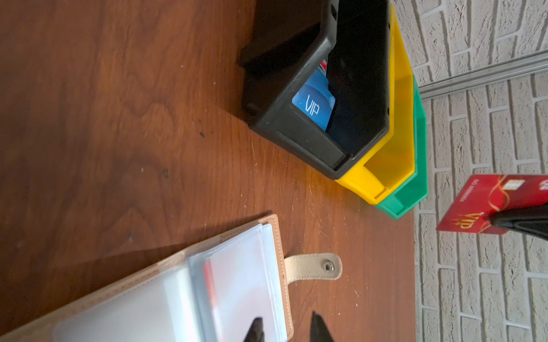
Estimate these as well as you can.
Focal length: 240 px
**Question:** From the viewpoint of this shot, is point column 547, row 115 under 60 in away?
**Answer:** yes

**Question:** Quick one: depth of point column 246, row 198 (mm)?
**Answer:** 186 mm

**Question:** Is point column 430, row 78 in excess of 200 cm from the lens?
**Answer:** no

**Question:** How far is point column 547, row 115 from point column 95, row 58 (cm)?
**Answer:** 93.5 cm

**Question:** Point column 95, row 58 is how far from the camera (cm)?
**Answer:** 12.4 cm

